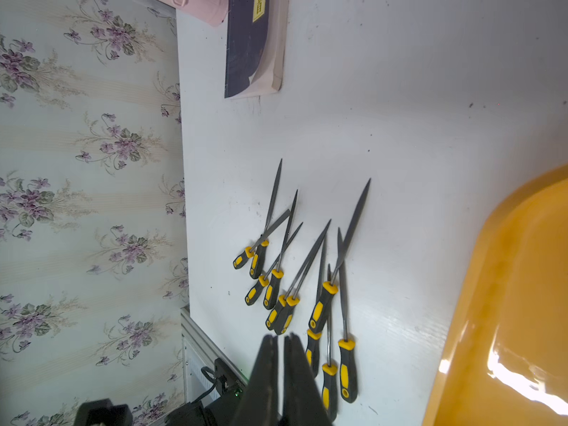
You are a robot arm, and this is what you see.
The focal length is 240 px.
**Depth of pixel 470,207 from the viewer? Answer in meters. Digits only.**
0.18

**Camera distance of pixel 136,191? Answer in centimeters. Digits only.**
57

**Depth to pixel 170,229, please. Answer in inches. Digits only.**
25

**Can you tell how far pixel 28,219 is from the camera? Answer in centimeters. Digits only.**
45

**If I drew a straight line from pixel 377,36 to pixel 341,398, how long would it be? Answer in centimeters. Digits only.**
36

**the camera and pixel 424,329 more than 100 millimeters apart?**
Yes

